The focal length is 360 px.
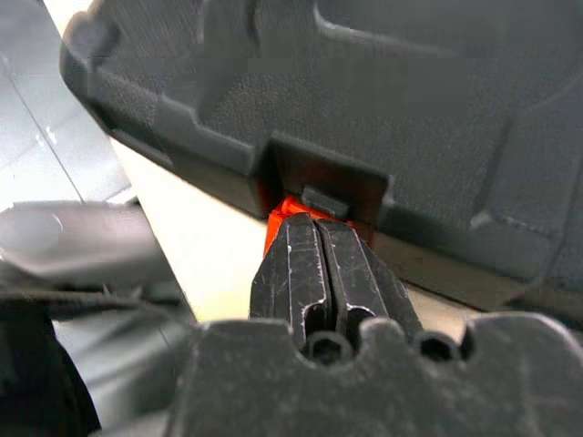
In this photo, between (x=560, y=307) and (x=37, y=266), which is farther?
(x=37, y=266)

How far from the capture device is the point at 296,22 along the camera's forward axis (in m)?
0.120

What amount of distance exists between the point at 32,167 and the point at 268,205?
49.51 inches

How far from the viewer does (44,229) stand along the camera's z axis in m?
0.336

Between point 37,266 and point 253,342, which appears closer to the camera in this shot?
point 253,342

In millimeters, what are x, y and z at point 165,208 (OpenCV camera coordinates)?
(-59, -5, 173)

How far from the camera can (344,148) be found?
98mm

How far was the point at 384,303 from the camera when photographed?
0.063 m

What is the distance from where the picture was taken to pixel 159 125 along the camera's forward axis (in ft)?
0.386

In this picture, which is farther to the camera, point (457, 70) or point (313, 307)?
point (457, 70)

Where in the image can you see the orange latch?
[284, 208]

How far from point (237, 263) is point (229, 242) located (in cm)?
1.0

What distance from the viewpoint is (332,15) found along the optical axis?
11.9 cm

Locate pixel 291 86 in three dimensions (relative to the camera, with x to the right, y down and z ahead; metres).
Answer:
(0.001, -0.040, 0.110)

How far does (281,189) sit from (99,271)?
324 mm

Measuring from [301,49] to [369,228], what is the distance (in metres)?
0.061

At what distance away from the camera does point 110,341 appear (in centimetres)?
80.1

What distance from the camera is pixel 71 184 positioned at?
3.457ft
